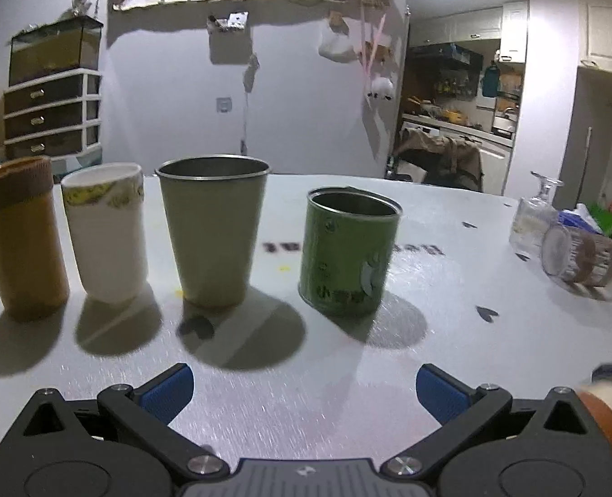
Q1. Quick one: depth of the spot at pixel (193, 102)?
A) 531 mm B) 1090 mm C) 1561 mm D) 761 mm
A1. B

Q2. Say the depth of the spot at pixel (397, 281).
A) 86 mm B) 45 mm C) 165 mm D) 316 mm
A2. D

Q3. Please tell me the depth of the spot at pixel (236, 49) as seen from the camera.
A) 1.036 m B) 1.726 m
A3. A

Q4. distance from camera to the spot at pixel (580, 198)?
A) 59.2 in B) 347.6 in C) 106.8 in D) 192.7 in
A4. A

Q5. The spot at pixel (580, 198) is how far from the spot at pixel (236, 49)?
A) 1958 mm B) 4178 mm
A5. A

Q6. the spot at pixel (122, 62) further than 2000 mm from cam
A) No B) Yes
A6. A

